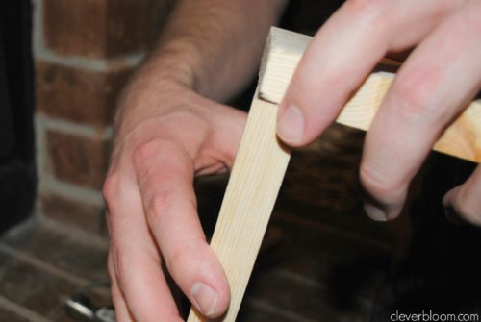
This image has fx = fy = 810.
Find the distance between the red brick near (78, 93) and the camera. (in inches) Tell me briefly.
34.0 in, roughly.

